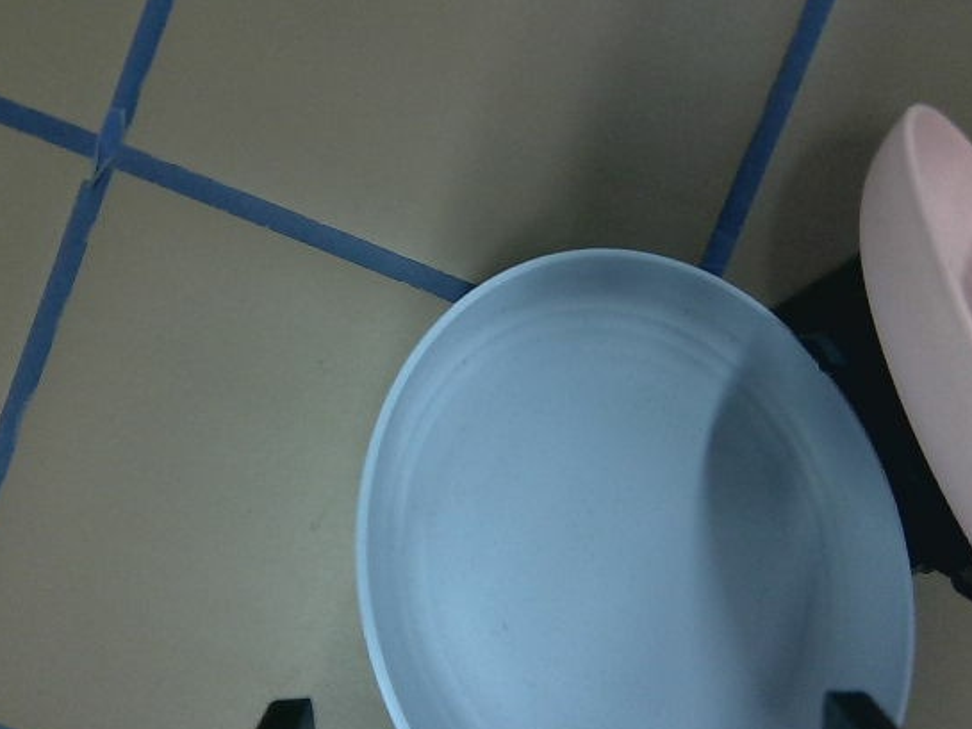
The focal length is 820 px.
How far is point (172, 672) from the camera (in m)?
0.32
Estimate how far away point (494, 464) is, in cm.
30.4
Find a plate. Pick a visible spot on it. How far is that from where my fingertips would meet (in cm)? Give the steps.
Where the fingertips would meet: at (562, 712), depth ≈ 16.0 cm
Plate: at (630, 537), depth ≈ 30.9 cm
Ahead = object depth − fingertip depth = 30.9 − 16.0 = 14.9 cm
Right of the fingertips ≈ 3.6 cm
Down from the fingertips ≈ -1.1 cm
Distance = √(ahead² + right² + down²) = √(14.9² + 3.6² + (-1.1)²) = 15.4 cm
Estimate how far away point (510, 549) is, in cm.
30.6
